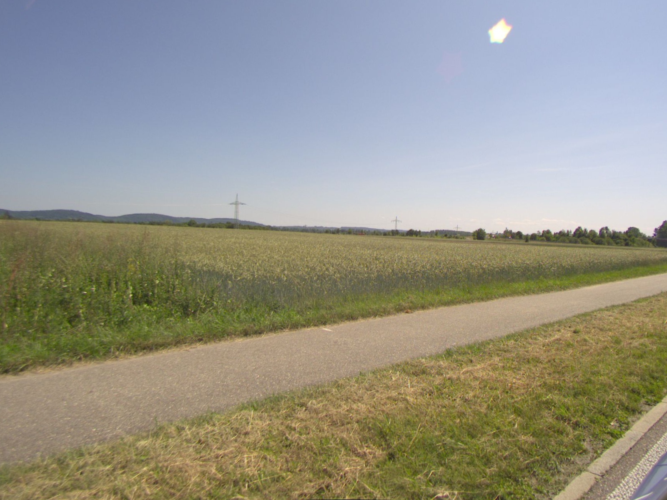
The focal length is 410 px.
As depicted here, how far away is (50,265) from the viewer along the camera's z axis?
9.09 meters

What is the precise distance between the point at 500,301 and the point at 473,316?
2883 millimetres

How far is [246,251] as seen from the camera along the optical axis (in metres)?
18.5

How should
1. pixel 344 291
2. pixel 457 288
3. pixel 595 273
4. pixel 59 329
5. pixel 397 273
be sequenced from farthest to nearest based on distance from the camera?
pixel 595 273, pixel 397 273, pixel 457 288, pixel 344 291, pixel 59 329

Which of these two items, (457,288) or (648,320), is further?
(457,288)

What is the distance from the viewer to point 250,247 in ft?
72.1

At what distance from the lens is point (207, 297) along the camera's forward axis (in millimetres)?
8913

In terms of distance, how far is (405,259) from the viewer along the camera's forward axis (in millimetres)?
16475

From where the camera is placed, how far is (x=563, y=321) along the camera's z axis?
8634 mm

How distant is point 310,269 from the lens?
11.7 metres

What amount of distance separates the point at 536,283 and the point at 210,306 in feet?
38.9

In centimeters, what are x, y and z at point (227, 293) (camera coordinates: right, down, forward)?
(-280, 113, 1115)

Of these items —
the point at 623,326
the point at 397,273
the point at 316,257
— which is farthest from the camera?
the point at 316,257

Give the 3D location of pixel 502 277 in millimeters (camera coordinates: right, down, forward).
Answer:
(6418, 989, 15440)

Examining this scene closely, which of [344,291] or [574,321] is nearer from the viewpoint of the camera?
[574,321]

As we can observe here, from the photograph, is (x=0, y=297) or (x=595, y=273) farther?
(x=595, y=273)

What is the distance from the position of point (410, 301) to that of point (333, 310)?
2.54 metres

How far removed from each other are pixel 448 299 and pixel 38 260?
10222mm

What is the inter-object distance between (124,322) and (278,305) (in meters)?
3.16

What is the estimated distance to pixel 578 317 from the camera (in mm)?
9210

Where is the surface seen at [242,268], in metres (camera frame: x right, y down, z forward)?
(-2.79, 0.55, 12.90)

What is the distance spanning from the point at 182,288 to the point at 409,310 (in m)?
5.35

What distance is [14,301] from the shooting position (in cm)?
835
